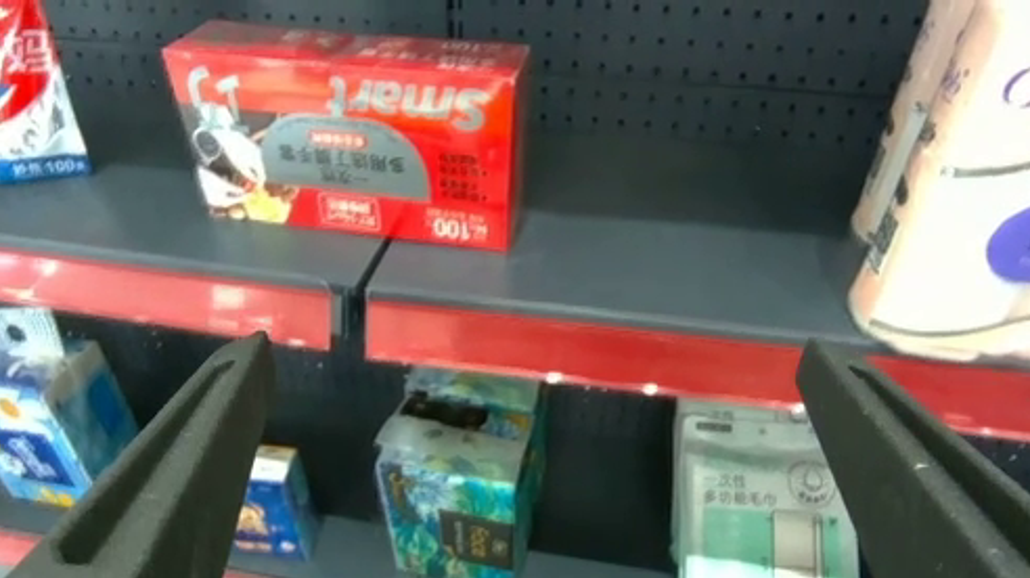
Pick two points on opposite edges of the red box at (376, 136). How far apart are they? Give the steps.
Real size ≈ 23.0 cm
Edge pixels: (186, 122), (522, 148)
Apparent size = sqrt((522 - 186)^2 + (148 - 122)^2) = 337 px
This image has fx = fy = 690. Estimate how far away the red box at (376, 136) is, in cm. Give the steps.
Depth = focal length * real size / apparent size = 690 * 23.0 / 337 = 47.1 cm
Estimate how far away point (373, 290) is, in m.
0.45
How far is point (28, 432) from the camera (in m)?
0.68
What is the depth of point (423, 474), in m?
0.61
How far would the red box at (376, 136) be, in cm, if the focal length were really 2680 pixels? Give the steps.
Depth = focal length * real size / apparent size = 2680 * 23.0 / 337 = 182.9 cm
